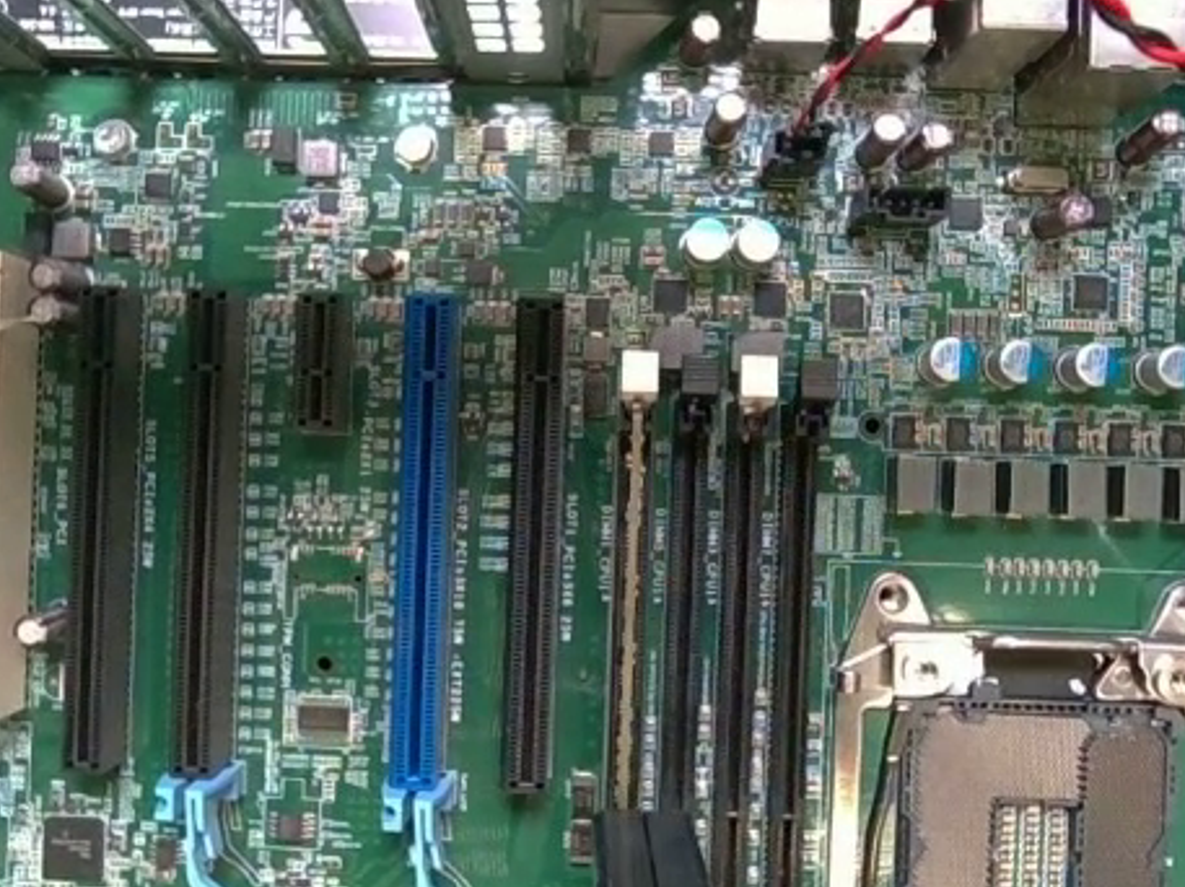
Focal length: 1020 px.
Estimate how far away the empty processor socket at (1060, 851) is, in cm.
19.3
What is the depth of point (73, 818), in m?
0.20
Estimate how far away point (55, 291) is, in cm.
19.0
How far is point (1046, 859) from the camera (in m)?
0.19
